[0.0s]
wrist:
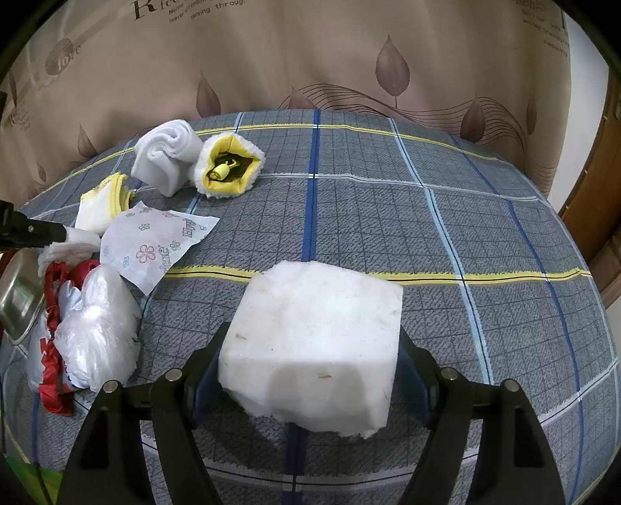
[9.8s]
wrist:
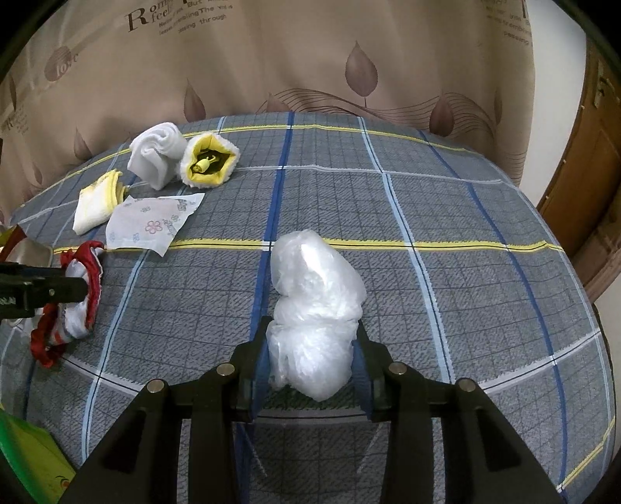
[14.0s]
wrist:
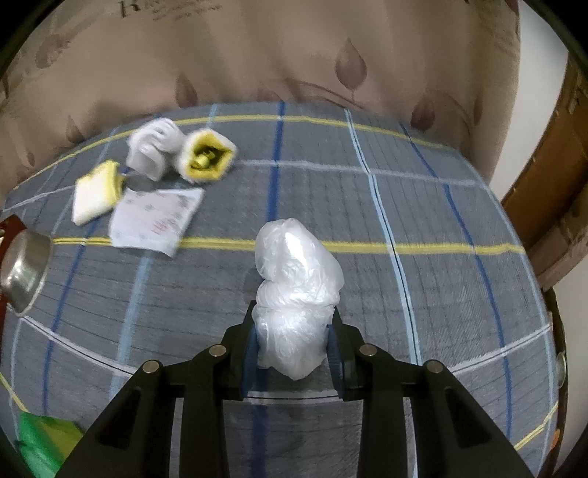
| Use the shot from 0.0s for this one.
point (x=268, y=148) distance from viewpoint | 244 millimeters |
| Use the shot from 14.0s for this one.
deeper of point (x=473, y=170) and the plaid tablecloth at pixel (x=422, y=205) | point (x=473, y=170) |
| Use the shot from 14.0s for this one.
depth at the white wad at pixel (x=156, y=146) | 169 millimeters |
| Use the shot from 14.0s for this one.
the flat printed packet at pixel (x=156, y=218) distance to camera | 163 millimeters |
